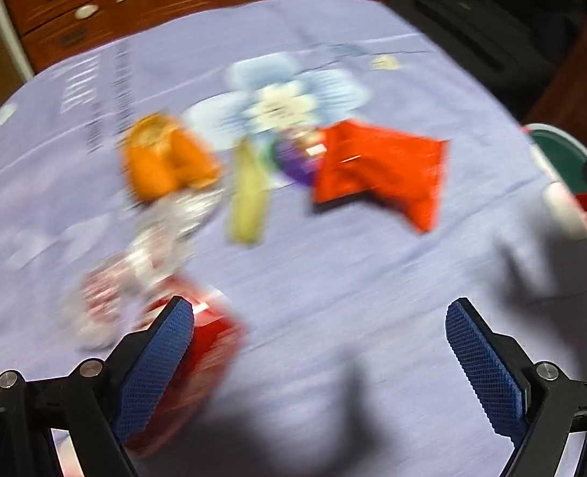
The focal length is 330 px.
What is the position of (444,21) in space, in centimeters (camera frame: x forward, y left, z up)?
(67.5, -39.7, 57.4)

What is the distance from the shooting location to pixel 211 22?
350 millimetres

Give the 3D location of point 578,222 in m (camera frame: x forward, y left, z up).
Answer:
(0.234, -0.276, 0.009)

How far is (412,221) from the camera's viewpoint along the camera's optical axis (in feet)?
0.74

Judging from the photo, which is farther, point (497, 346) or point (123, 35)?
point (123, 35)

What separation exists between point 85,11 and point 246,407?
136.4 centimetres

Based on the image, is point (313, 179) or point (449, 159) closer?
point (313, 179)

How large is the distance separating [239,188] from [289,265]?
0.07 m

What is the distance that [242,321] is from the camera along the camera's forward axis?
19.8 centimetres

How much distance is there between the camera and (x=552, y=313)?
197 mm

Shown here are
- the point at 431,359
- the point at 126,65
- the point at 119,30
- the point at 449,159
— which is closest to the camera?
the point at 431,359

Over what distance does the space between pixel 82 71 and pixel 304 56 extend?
277 millimetres

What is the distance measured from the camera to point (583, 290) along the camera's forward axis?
0.20 metres

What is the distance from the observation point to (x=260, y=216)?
0.23 meters

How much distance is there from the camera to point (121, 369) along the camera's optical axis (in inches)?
2.88

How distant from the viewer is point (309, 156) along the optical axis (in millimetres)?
231

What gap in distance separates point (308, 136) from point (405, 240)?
102 millimetres

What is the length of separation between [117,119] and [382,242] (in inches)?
10.35

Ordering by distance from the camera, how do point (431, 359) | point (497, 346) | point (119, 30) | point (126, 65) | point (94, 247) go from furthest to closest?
point (119, 30), point (126, 65), point (94, 247), point (431, 359), point (497, 346)

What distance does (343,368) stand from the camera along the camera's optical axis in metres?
0.19

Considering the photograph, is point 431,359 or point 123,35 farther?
point 123,35

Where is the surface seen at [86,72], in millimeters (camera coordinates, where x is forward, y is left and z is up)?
(308, 258, 193)

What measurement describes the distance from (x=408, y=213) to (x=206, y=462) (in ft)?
0.70
